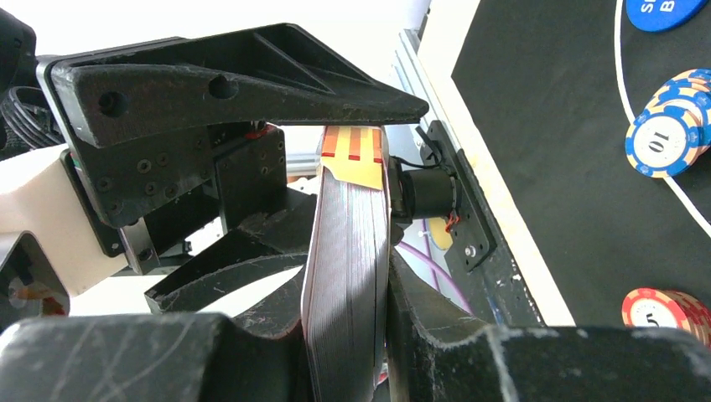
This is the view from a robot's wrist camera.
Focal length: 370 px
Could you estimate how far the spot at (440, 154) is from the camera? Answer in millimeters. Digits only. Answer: 477
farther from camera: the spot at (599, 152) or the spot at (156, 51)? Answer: spot at (599, 152)
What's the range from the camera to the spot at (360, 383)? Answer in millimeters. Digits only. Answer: 89
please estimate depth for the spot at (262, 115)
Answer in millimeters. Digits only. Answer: 133
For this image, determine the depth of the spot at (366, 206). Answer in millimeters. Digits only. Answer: 108
